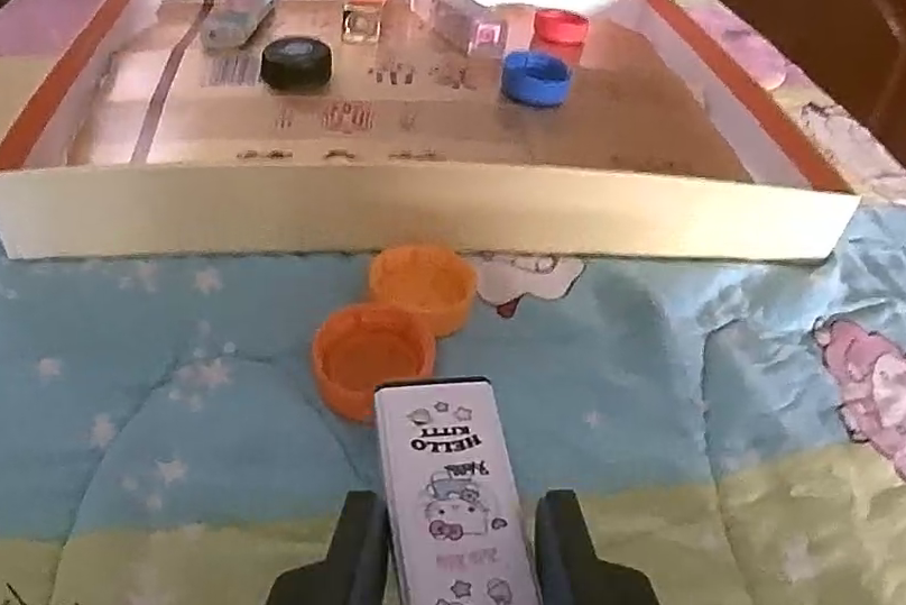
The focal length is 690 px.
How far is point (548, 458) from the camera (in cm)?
16.8
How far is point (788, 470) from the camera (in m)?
0.17
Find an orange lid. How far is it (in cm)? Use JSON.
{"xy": [369, 346], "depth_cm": 17.4}
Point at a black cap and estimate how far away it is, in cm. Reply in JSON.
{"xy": [294, 63], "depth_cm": 25.9}
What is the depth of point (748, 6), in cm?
90.6
